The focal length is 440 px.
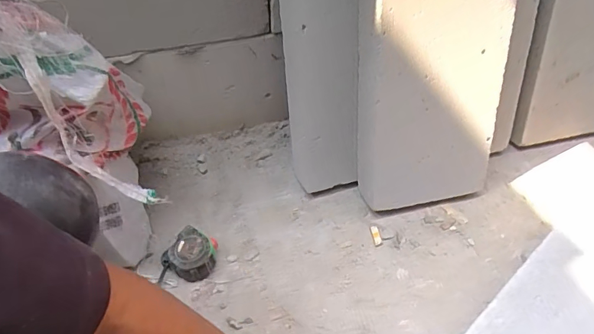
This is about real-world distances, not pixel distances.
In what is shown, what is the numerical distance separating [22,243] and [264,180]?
2.009 ft

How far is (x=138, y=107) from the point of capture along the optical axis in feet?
2.066

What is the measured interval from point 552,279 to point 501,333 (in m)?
0.114

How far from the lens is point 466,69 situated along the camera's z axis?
2.116 ft

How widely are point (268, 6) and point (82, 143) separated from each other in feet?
1.280

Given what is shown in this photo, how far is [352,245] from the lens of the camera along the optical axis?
28.47 inches

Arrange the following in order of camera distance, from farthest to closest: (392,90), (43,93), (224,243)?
(224,243)
(392,90)
(43,93)

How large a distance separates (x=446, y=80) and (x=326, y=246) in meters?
0.319

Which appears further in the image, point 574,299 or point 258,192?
point 258,192

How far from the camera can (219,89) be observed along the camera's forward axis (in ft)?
2.790

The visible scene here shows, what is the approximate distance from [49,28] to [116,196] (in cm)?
24.3

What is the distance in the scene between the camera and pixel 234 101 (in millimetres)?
876

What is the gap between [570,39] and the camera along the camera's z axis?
30.46 inches

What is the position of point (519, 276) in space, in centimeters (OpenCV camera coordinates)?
(29.1, 14.4, 58.4)

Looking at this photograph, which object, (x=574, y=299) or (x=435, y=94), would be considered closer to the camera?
(x=574, y=299)

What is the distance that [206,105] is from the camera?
0.867m

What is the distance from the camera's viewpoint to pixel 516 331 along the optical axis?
52.7 centimetres

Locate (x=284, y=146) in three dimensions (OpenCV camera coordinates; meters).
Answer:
(-0.026, -0.044, 0.920)

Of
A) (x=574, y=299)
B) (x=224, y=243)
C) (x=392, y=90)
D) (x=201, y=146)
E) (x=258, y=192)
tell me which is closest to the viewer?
(x=574, y=299)

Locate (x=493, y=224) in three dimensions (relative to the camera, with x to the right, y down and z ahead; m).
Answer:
(0.328, 0.097, 0.745)

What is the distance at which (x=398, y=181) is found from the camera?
0.739m

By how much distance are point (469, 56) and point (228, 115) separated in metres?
0.469
